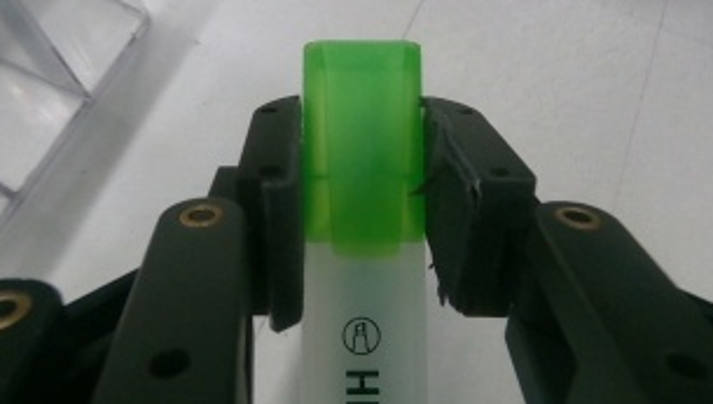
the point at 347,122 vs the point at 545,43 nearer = The point at 347,122
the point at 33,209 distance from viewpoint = 160 mm
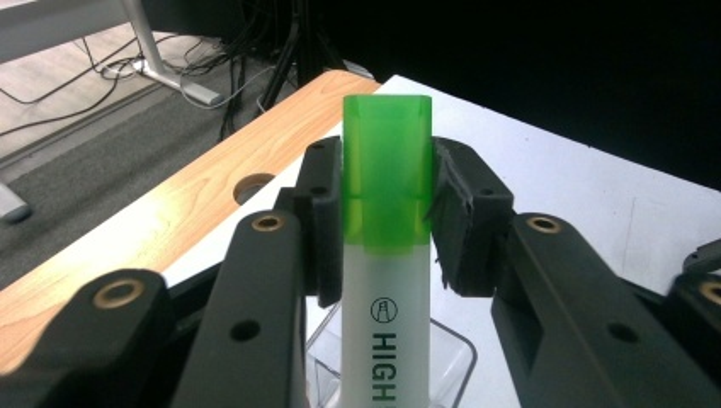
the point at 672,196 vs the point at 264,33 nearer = The point at 672,196
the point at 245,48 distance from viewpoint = 2270 mm
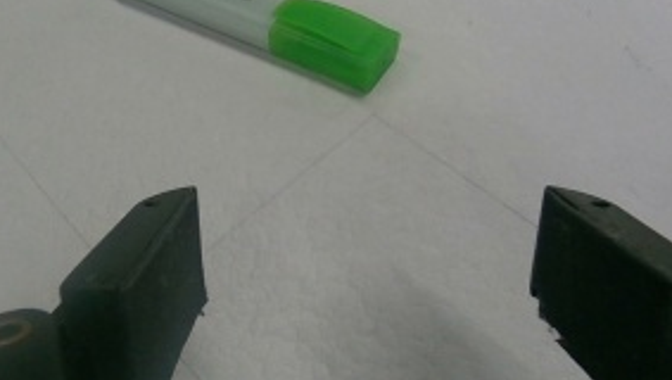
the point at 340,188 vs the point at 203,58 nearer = The point at 340,188
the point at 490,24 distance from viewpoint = 198 mm
